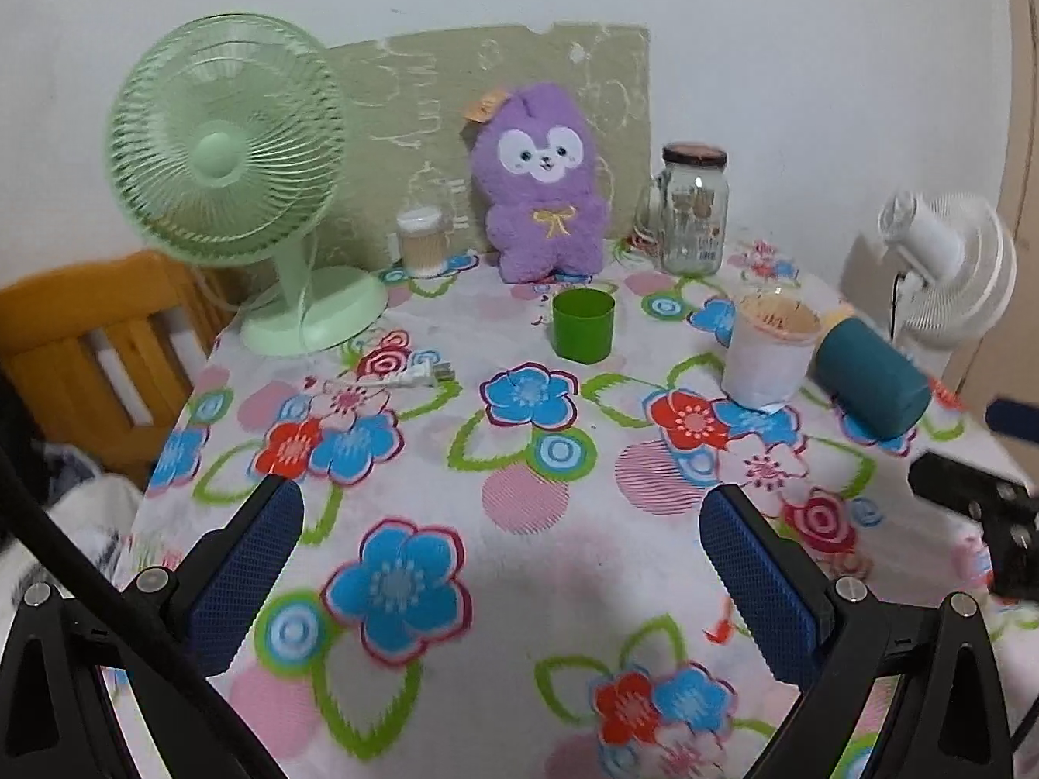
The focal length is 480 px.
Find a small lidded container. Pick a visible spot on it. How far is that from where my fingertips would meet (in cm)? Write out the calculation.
Where the fingertips would meet: pixel (496, 468), depth ≈ 13.1 cm
Small lidded container: pixel (422, 242), depth ≈ 53.6 cm
Forward = object depth - fingertip depth = 53.6 - 13.1 = 40.5 cm
Right of the fingertips ≈ -8.7 cm
Down from the fingertips ≈ -15.2 cm
Straight-line distance = √(forward² + right² + down²) = √(40.5² + (-8.7)² + (-15.2)²) = 44.1 cm
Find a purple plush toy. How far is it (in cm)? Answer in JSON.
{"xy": [543, 187], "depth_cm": 47.6}
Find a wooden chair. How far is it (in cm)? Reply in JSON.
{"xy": [91, 346], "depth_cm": 54.7}
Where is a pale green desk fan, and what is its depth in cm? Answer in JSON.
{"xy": [238, 176], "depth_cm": 30.7}
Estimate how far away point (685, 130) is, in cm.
55.7
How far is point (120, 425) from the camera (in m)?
0.620
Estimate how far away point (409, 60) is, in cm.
46.7
